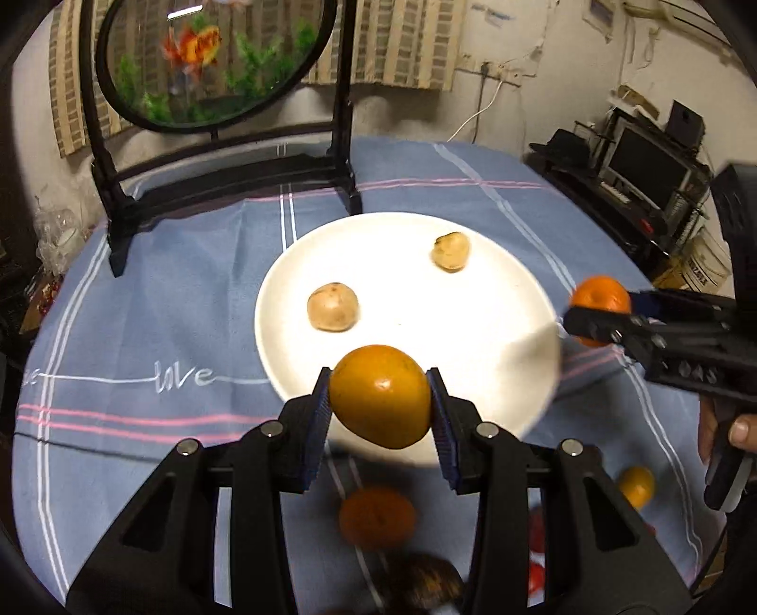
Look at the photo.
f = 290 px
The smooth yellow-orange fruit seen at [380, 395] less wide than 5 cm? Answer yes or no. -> yes
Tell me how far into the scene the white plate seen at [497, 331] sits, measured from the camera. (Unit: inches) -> around 9.8 in
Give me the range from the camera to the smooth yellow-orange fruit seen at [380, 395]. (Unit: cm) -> around 9.3 cm
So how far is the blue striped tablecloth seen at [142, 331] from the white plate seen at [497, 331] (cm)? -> around 33.5 cm
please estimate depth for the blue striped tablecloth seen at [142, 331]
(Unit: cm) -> around 20.8 cm
